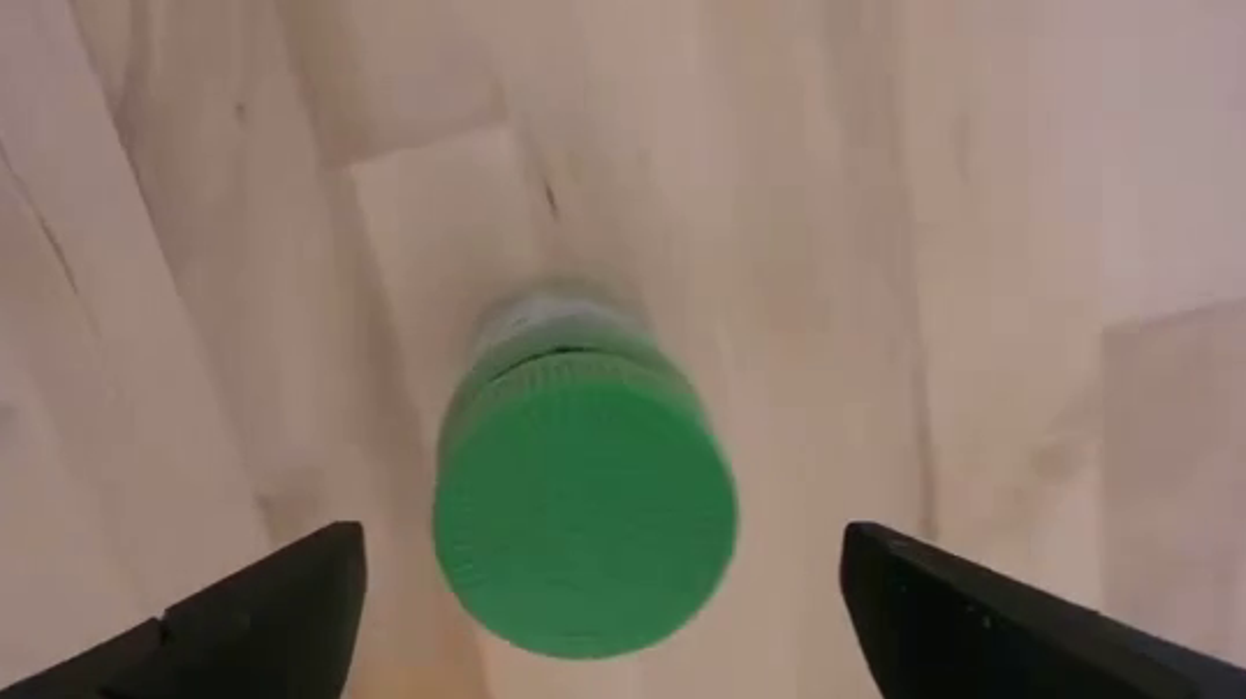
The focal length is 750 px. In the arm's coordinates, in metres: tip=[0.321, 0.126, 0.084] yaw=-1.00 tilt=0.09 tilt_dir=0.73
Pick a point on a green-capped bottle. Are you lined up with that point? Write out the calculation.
Green-capped bottle: at (587, 496)
Spot straight below the gripper: (614, 551)
Gap right in the image ≈ -0.004 m
Gap up in the image ≈ 0.011 m
Image right, in the arm's axes = (cos(yaw), sin(yaw)) = (cos(-1.00), sin(-1.00)) = (0.540, -0.841)
Image up, in the arm's axes = (-sin(yaw), cos(yaw)) = (0.841, 0.540)
Move = gap right × image right + gap up × image up = -0.004 × (0.540, -0.841) + 0.011 × (0.841, 0.540) = (0.007, 0.009) m
Goal = tip + move = (0.321, 0.126) + (0.007, 0.009) = (0.328, 0.135) m
Distance to move = √(0.007² + 0.009²) = 0.011 m
Lined up (within 0.02 m)? 0.011 < 0.02, so yes
